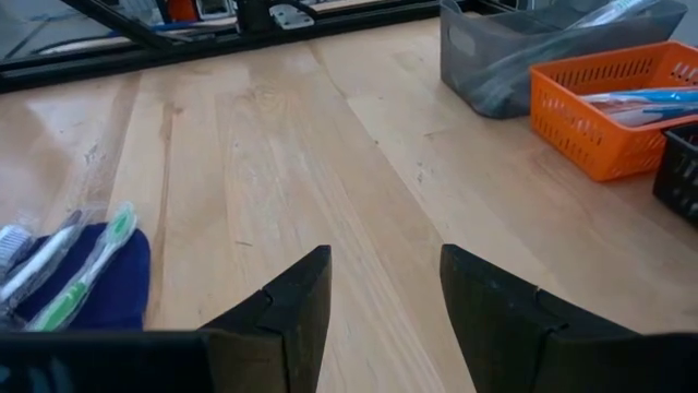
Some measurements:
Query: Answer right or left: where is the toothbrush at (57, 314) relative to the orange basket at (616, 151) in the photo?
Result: left
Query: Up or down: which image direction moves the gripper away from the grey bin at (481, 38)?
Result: down
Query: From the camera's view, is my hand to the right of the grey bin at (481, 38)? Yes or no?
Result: no
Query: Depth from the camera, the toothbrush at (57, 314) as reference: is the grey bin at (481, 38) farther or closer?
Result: farther
